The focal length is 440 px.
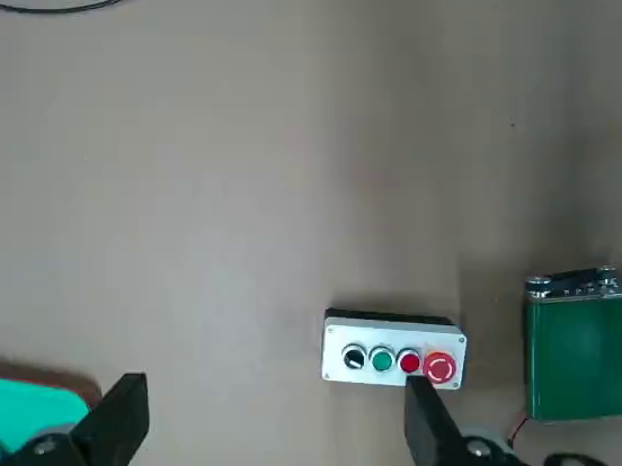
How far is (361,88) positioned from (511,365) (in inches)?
16.66

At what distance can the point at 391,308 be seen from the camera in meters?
0.588

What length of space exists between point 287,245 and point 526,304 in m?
0.307

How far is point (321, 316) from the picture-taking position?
1.933 ft

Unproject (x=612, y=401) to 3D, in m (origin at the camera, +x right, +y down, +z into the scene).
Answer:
(0.371, 0.208, 0.537)

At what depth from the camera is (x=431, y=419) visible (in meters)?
0.110

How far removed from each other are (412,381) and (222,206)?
0.465 meters

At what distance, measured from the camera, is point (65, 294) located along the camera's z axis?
585 mm

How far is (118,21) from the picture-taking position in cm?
54.4

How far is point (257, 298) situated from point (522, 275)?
354 millimetres

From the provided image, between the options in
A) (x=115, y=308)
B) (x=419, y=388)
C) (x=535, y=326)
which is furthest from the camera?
(x=115, y=308)

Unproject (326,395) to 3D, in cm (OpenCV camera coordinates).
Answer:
(2.1, 22.6, 60.2)

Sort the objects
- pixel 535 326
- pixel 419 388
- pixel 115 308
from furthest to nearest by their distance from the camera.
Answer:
pixel 115 308, pixel 535 326, pixel 419 388

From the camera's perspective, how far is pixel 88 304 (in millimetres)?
587

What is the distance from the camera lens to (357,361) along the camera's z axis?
508 millimetres

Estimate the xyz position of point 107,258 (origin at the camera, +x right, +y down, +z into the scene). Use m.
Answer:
(-0.273, 0.034, 0.579)

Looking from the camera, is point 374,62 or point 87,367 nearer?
point 374,62

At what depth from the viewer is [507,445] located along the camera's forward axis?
611mm

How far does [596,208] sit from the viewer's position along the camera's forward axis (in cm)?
57.3

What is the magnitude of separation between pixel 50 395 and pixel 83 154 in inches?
12.91

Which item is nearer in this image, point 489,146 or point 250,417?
point 489,146

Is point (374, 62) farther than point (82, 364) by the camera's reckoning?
No

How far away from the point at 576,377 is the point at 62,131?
2.356 feet
